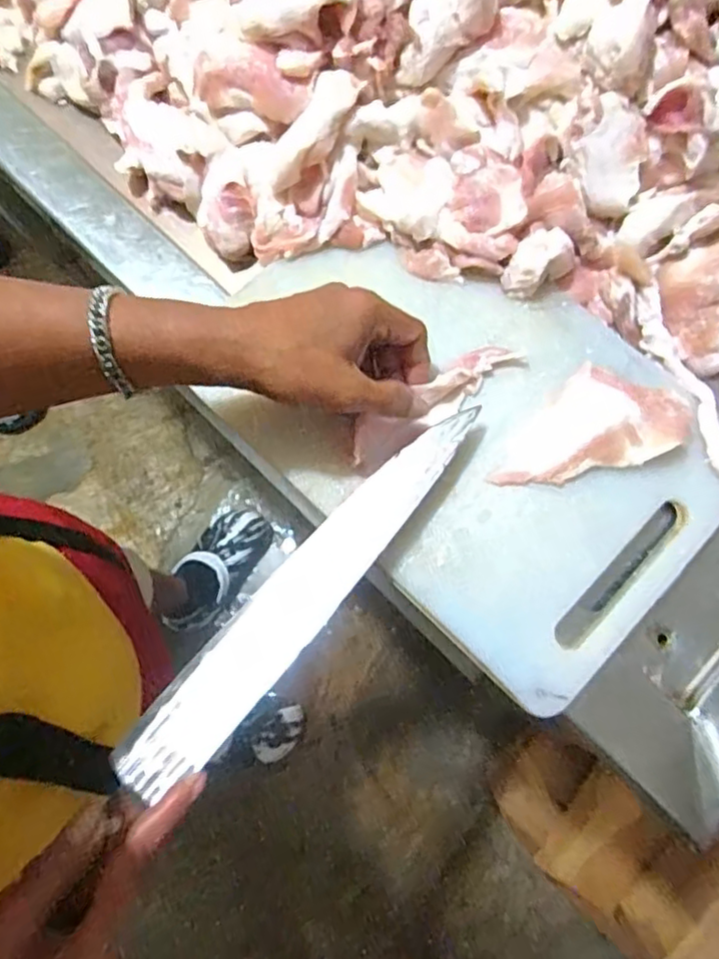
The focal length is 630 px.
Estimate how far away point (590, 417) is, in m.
0.403
